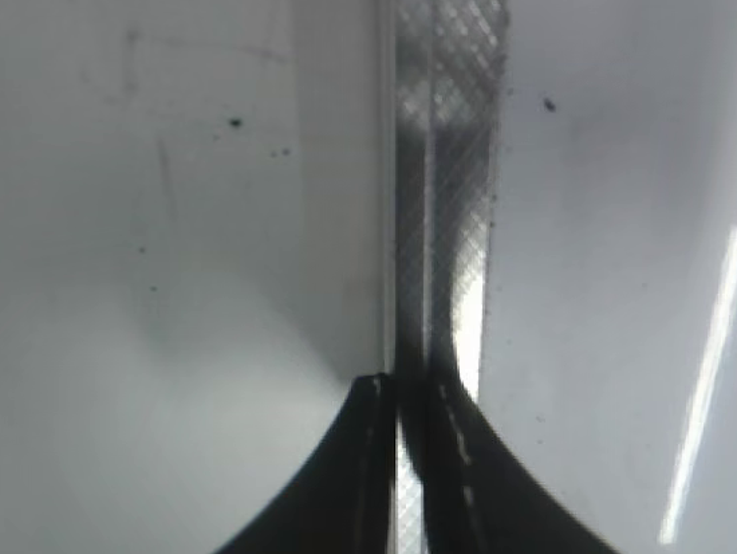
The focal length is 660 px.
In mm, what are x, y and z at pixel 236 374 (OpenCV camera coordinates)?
(-23, 17, 118)

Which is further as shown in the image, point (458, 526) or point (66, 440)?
point (66, 440)

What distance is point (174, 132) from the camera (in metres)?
0.097

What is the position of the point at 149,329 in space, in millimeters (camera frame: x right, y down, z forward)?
(-37, 9, 113)

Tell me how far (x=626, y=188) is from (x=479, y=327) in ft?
0.110

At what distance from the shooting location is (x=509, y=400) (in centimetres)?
12.3

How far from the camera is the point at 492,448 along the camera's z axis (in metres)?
0.091

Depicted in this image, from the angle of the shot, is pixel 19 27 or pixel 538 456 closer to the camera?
pixel 19 27

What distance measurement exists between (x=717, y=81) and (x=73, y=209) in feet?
0.329

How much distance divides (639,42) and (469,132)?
0.028 m

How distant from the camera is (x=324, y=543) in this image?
0.071m

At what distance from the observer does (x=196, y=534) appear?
0.433 feet

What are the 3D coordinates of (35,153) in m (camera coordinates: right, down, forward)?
(-0.048, -0.018, 0.096)

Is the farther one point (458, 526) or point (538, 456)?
point (538, 456)

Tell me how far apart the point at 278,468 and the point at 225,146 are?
2.48 inches

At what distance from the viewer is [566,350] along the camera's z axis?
0.394 feet

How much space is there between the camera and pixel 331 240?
0.108 m

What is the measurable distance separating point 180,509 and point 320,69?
8.6cm

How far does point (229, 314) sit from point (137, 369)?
19mm

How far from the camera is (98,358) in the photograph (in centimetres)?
11.4

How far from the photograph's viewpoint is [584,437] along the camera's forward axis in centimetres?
12.9
